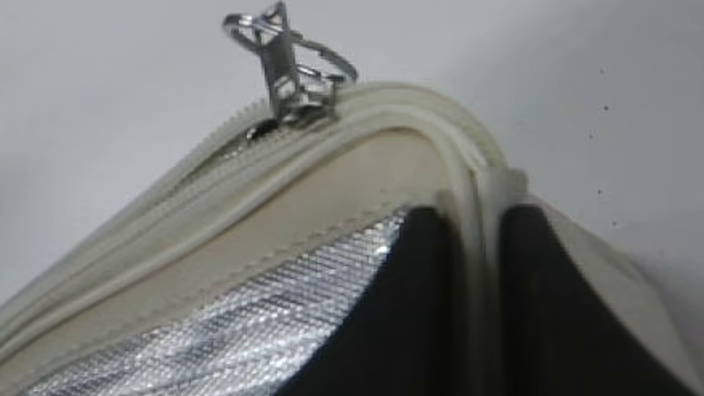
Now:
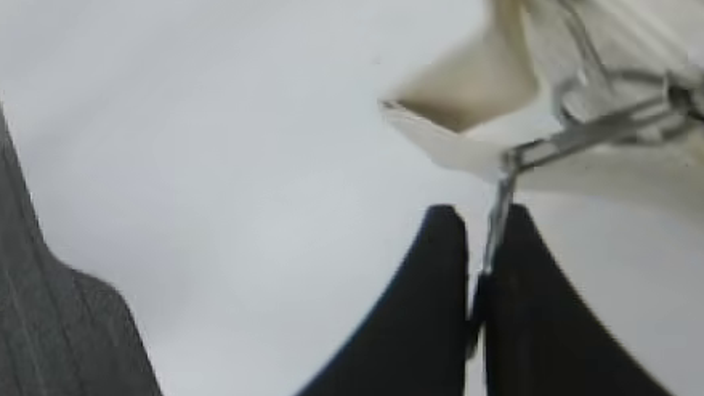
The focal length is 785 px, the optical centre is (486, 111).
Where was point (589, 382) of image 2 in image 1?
on the gripper
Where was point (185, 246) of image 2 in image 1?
out of view
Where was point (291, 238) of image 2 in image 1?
out of view
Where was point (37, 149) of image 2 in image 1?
out of view
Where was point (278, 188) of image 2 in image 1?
out of view
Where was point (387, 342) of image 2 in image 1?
on the gripper
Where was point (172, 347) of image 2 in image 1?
out of view
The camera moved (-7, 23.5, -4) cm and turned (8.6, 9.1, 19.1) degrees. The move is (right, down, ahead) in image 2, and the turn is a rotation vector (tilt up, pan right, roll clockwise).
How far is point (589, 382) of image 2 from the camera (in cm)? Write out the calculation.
In image 1: it moves with the camera, so can't triangulate
Depth by eye ≈ 7.5 cm
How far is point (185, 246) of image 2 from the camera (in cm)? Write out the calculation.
In image 1: out of view, so can't triangulate
Depth by eye ≈ 28.2 cm
